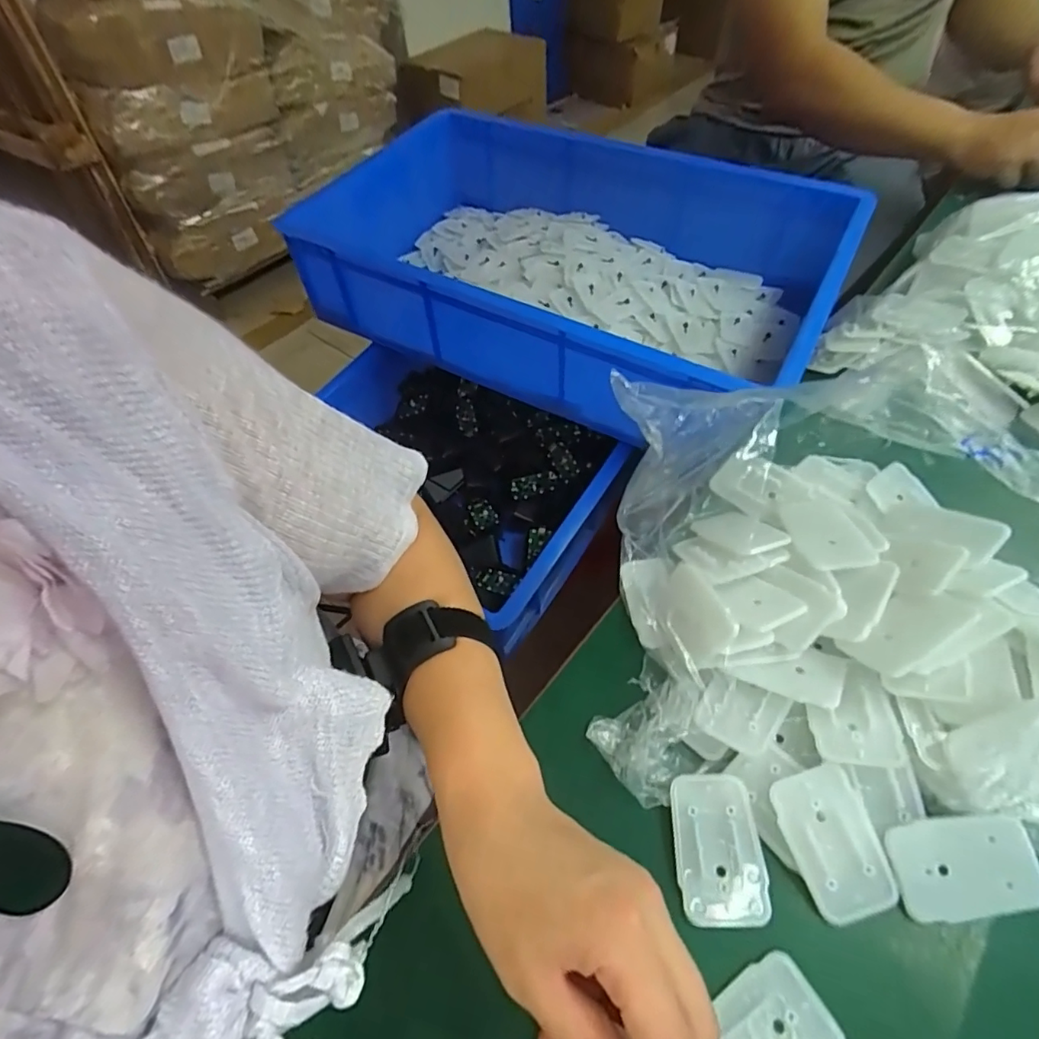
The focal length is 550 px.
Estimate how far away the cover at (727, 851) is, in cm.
29.4
